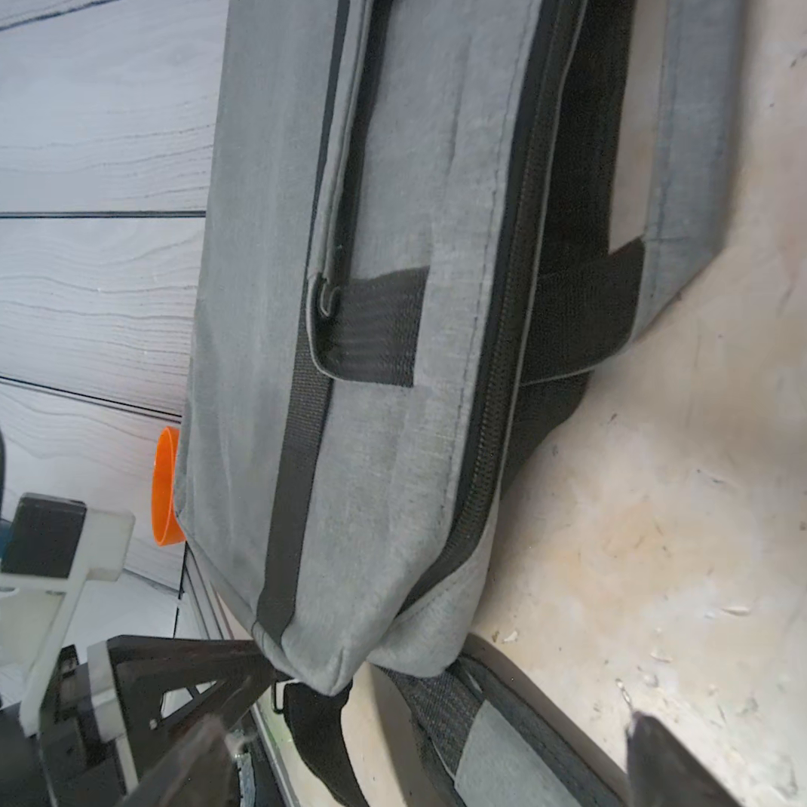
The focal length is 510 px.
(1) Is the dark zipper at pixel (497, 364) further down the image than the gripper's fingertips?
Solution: no
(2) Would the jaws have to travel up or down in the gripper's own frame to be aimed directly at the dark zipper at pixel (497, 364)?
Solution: up
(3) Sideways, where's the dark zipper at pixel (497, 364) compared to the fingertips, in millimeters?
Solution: right by 18 mm
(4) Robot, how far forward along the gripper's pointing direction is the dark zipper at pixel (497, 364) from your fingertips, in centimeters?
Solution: 7.0 cm
